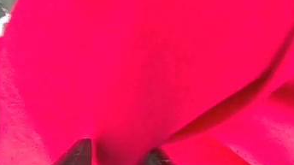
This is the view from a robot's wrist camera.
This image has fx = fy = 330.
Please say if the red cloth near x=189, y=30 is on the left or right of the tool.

My answer: right.

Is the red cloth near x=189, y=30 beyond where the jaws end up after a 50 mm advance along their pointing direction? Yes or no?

no

